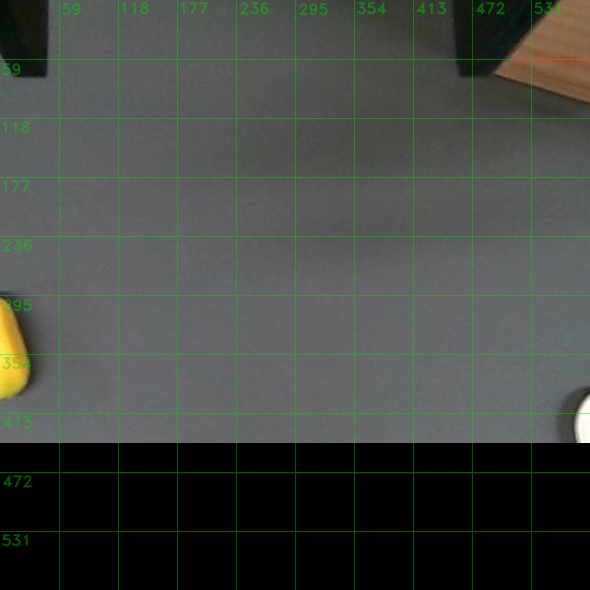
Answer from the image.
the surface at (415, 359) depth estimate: 0.539 metres.
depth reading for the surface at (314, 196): 0.576 metres.
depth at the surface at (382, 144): 0.597 metres.
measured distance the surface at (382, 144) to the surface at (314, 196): 0.074 metres.
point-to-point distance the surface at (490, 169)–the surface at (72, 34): 0.374 metres.
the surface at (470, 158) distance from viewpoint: 0.600 metres.
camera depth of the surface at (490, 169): 0.599 metres.
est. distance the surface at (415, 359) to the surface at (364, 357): 0.039 metres.
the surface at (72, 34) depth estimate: 0.605 metres.
